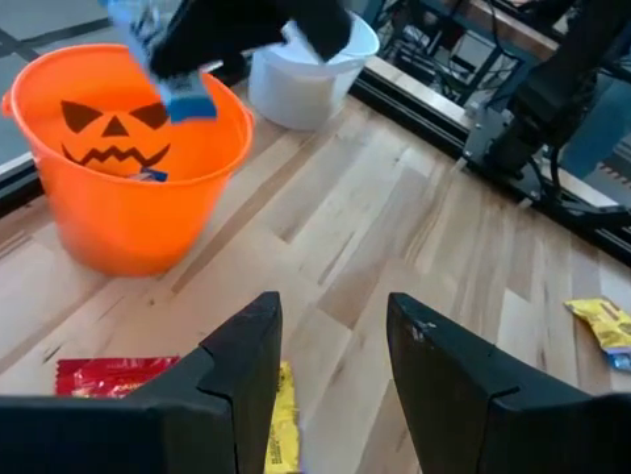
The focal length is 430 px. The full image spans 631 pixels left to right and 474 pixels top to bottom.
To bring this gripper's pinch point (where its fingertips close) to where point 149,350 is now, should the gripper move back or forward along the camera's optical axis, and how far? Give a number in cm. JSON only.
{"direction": "forward", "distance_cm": 18.1}

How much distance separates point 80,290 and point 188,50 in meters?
0.18

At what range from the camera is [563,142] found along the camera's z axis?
0.57 meters

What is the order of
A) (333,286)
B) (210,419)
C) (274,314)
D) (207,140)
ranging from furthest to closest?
(333,286) > (207,140) > (274,314) > (210,419)

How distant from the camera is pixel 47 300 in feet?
0.94

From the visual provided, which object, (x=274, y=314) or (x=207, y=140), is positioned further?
(x=207, y=140)

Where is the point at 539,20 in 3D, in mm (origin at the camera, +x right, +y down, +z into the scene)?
(805, -778, 1554)

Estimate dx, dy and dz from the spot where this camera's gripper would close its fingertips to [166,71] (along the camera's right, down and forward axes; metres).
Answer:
(-0.090, -0.113, 0.127)

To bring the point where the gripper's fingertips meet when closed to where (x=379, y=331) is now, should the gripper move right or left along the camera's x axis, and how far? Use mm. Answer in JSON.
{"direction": "right", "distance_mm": 50}

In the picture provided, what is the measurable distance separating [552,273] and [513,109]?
0.746 feet

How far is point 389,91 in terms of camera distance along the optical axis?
0.68 meters

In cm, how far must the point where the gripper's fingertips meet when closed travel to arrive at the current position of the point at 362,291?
29.5

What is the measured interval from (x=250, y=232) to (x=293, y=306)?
83 millimetres

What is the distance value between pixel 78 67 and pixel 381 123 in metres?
0.43

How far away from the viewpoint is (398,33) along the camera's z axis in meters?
2.68

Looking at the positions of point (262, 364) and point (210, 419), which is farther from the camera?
point (262, 364)

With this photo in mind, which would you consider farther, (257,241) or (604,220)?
(604,220)

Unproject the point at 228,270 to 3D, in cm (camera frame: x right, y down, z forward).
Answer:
(-7.5, 2.9, 35.9)

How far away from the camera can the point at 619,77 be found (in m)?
1.45

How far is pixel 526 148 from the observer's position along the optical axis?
0.59 m

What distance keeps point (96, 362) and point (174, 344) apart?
5.2 centimetres

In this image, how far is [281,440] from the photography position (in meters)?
0.28

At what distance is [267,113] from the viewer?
52.0 centimetres

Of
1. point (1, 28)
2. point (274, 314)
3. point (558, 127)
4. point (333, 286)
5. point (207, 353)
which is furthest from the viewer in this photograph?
point (1, 28)

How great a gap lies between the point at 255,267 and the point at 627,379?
0.42 meters

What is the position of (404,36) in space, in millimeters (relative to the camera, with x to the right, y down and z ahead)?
(563, -1277, 2734)

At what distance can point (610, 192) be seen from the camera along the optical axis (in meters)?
2.88
